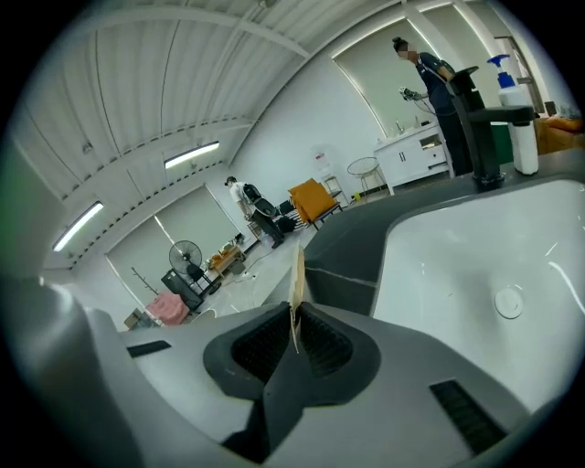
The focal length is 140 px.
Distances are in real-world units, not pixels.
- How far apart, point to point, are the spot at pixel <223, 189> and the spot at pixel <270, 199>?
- The distance is about 5.4 feet.
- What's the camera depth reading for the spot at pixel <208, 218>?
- Around 12.8 feet.
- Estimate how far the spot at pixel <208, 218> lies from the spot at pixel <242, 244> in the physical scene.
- About 4.5 feet, straight-line.
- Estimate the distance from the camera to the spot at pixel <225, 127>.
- Roughly 7.6 feet.
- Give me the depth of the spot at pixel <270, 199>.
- 13.8 feet or so.
